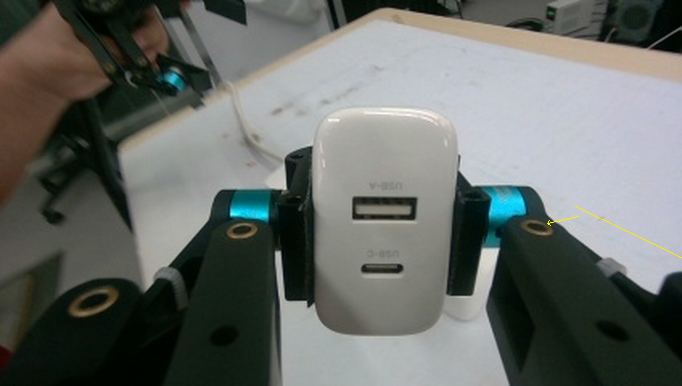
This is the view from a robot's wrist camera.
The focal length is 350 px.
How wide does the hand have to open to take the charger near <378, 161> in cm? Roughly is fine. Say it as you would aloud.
Three centimetres.

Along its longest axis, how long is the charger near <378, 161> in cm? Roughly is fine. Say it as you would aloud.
Six centimetres.

